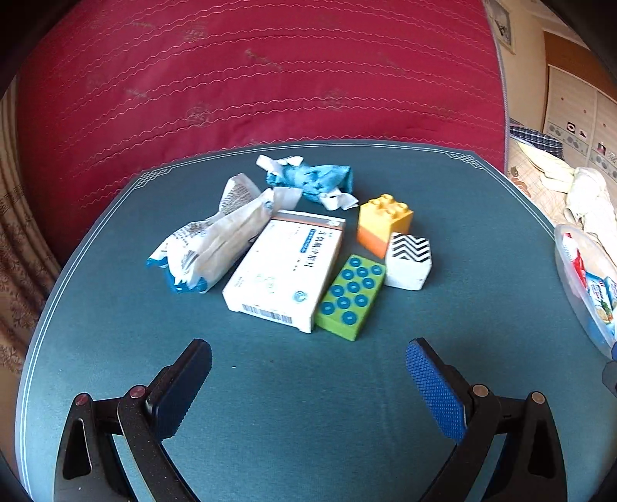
Of the spot at [216, 186] and the spot at [245, 271], the camera is closer to the spot at [245, 271].
Checking the spot at [246, 121] against the spot at [433, 183], the one with less depth is the spot at [433, 183].
Taking the spot at [286, 263] as the reference, the spot at [364, 197] is farther away by 97 millimeters.
The estimated depth of the spot at [448, 273] from the camera is 183 millimeters.
